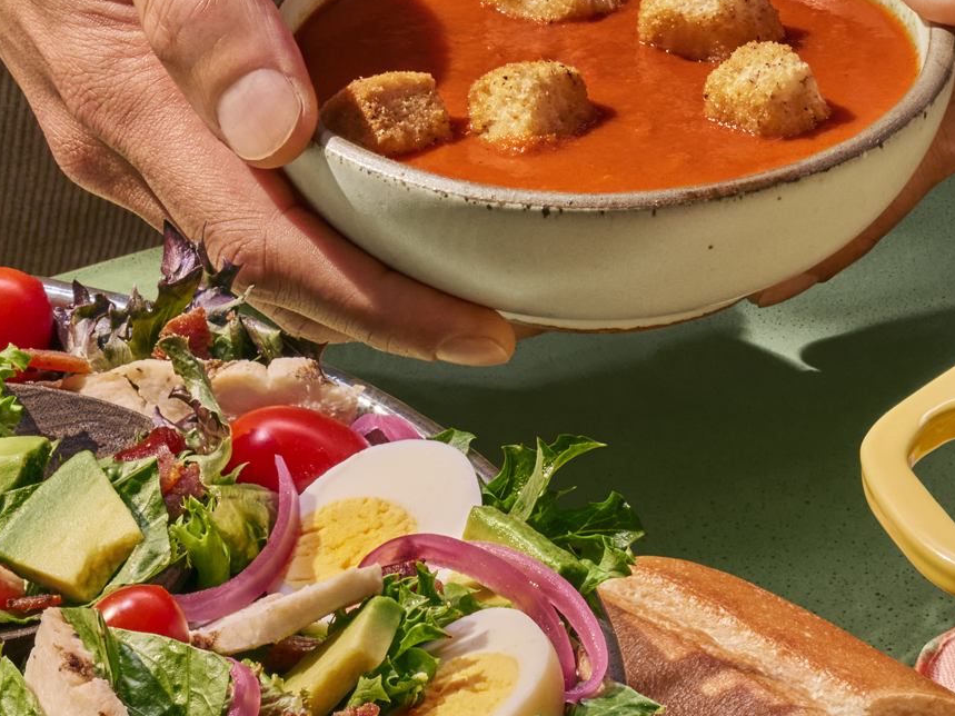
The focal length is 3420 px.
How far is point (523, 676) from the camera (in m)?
0.735
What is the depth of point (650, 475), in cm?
93.5
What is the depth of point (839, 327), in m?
1.009
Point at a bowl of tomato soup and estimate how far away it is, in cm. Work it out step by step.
Position in the image: (646, 105)
Edge pixels: (312, 78), (939, 118)
Size in the image = √((939 - 312)² + (118 - 78)²) = 628 px
Actual size ≈ 15.3 cm
Depth = focal length × actual size / size in the image = 3420 × 15.3 / 628 = 83.3 cm
